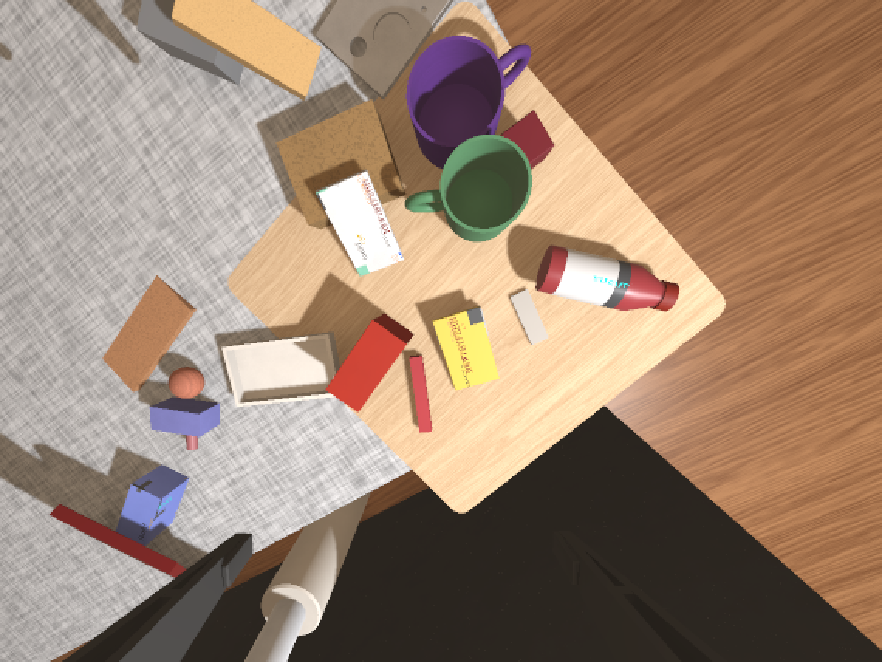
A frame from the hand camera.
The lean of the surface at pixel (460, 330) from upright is 76°.
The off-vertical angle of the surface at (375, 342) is 90°.
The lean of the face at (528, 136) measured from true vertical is 90°.
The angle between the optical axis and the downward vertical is 8°.
